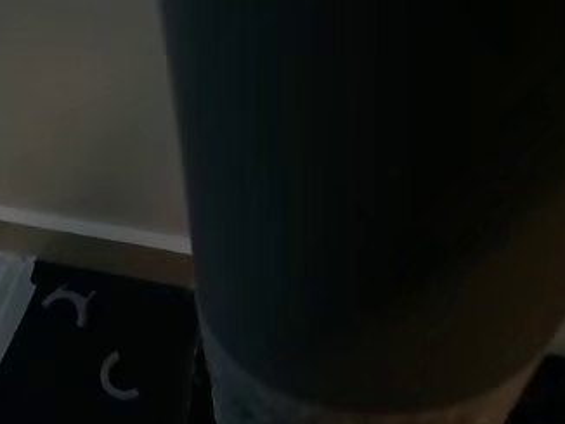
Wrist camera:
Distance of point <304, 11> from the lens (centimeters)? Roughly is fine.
About 5 centimeters
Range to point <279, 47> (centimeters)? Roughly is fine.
About 5 centimeters
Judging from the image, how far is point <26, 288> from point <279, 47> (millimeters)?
About 869 millimeters
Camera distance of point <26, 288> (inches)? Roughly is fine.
About 34 inches
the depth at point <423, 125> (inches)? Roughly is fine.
About 2 inches
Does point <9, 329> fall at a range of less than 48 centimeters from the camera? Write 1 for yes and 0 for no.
0
